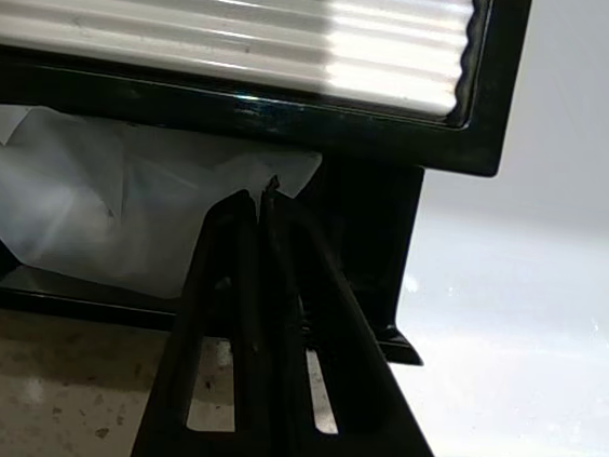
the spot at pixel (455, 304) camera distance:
13.0 in
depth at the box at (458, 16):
5.0 in
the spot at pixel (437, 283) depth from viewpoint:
13.0 in
